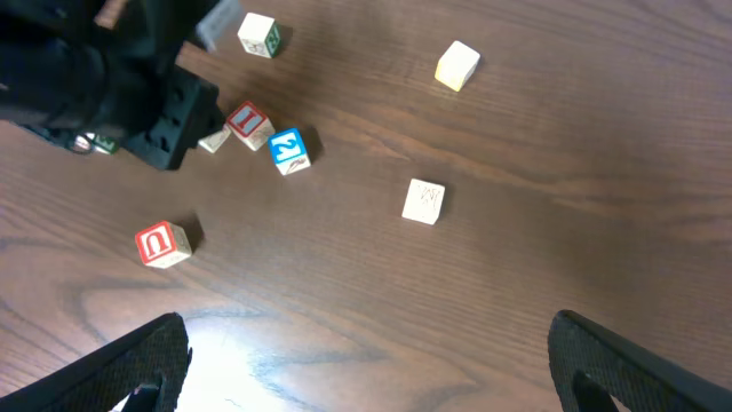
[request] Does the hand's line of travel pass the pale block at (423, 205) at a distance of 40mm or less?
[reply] no
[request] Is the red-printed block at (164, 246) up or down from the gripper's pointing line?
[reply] down
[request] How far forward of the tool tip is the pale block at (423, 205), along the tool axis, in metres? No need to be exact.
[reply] 0.22m
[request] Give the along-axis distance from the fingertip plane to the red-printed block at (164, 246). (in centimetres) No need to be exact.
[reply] 20cm
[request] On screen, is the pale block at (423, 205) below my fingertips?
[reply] no
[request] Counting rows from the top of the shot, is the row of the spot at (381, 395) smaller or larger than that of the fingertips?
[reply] larger
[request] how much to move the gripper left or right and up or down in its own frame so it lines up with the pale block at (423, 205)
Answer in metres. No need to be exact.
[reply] 0.05m right, 0.06m down
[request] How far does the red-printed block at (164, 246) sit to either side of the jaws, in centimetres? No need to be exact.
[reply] 17cm left
